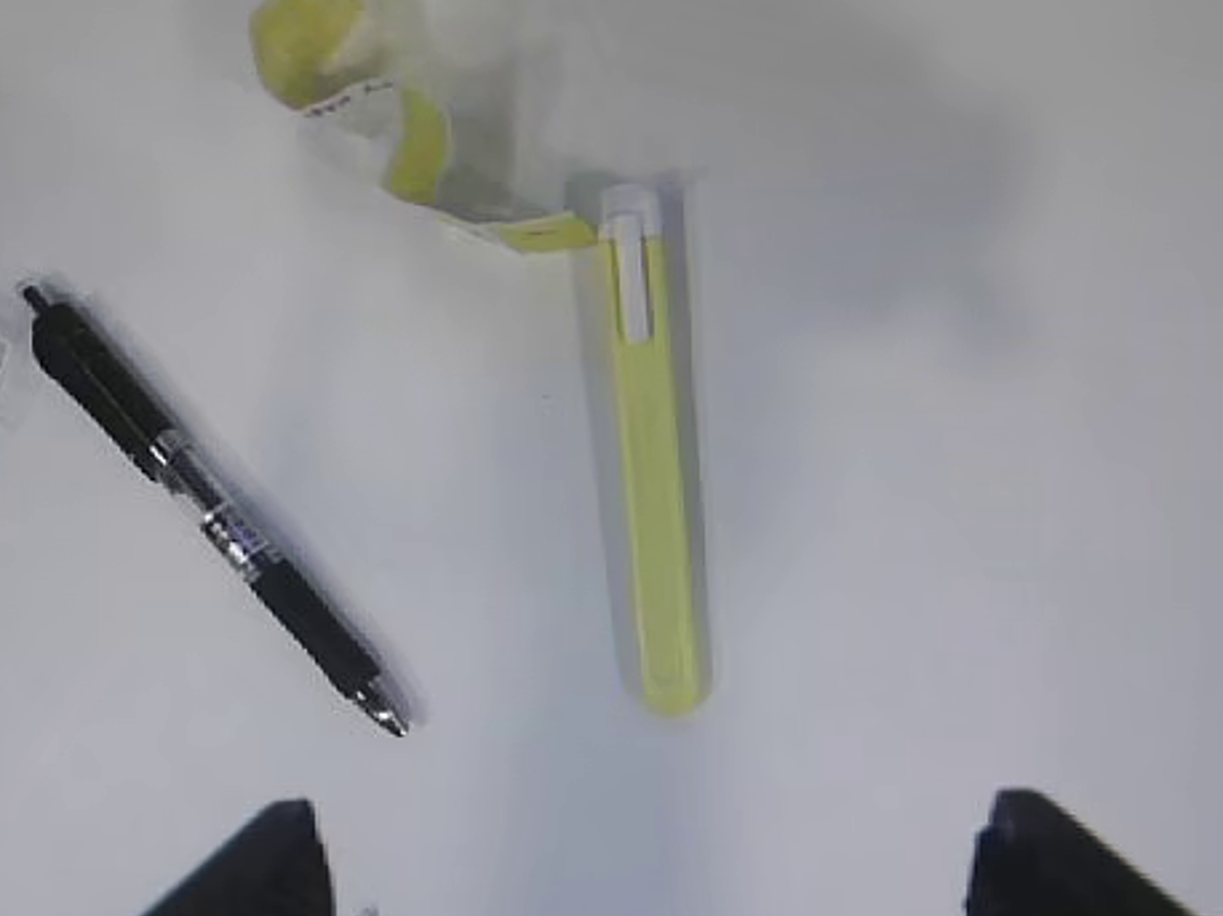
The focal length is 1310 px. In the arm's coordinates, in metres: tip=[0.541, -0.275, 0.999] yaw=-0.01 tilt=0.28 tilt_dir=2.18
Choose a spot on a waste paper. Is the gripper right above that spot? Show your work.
Waste paper: at (372, 89)
Going straight down, the gripper lands at: (765, 499)
Gap right in the image ~ -0.095 m
Gap up in the image ~ 0.096 m
Image right, in the arm's axes = (cos(yaw), sin(yaw)) = (cos(-0.01), sin(-0.01)) = (1.000, -0.010)
Image up, in the arm's axes = (-sin(yaw), cos(yaw)) = (0.010, 1.000)
Move = gap right * image right + gap up * image up = -0.095 * (1.000, -0.010) + 0.096 * (0.010, 1.000) = (-0.094, 0.097) m
New position = tip + move = (0.541, -0.275) + (-0.094, 0.097) = (0.447, -0.178) m
Distance to move = sqrt((-0.094)**2 + 0.097**2) = 0.135 m
Lined up (within 0.02 m)? 0.135 >= 0.02, so no
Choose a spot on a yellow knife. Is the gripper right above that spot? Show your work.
Yellow knife: at (652, 476)
Going straight down, the gripper lands at: (765, 499)
Gap right in the image ~ -0.027 m
Gap up in the image ~ 0.006 m
Image right, in the arm's axes = (cos(yaw), sin(yaw)) = (cos(-0.01), sin(-0.01)) = (1.000, -0.010)
Image up, in the arm's axes = (-sin(yaw), cos(yaw)) = (0.010, 1.000)
Move = gap right * image right + gap up * image up = -0.027 * (1.000, -0.010) + 0.006 * (0.010, 1.000) = (-0.027, 0.006) m
New position = tip + move = (0.541, -0.275) + (-0.027, 0.006) = (0.514, -0.269) m
Distance to move = sqrt((-0.027)**2 + 0.006**2) = 0.028 m
Lined up (within 0.02 m)? 0.028 >= 0.02, so no
